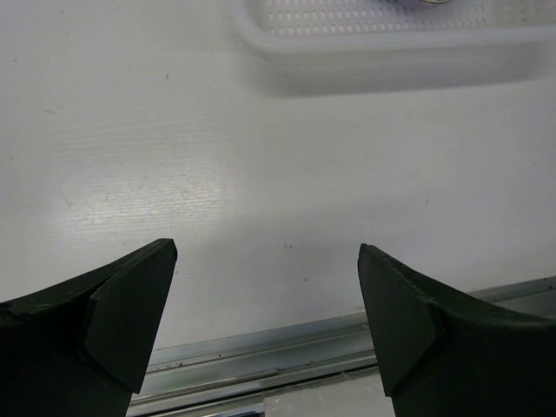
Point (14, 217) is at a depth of 318 mm.
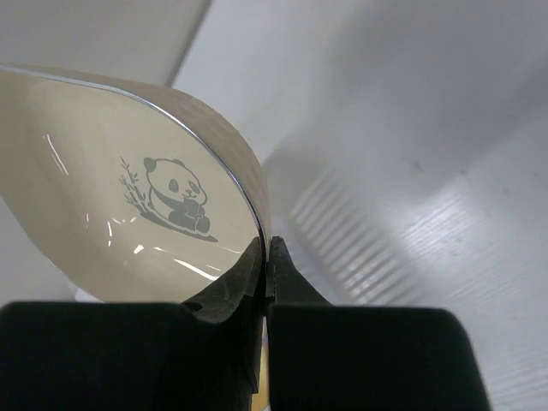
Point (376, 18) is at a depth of 275 mm.
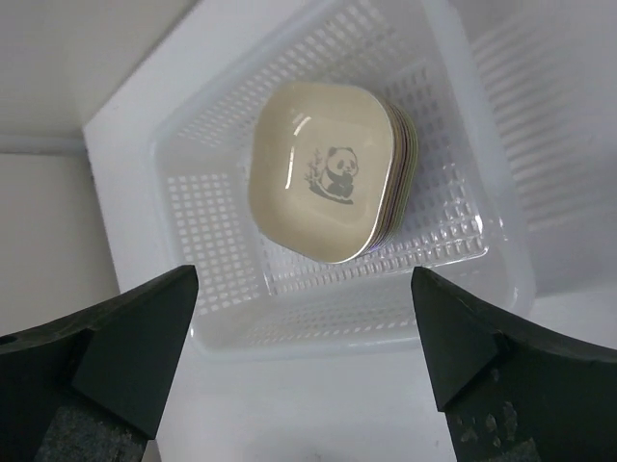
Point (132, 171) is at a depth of 640 mm.
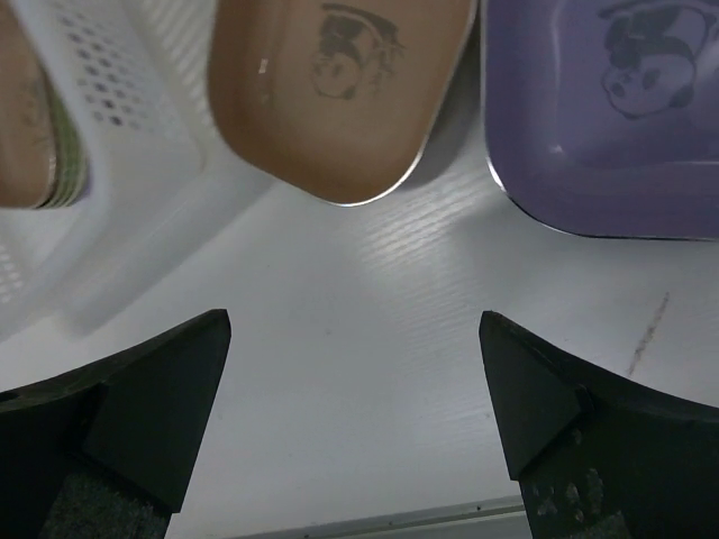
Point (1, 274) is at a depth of 430 mm.
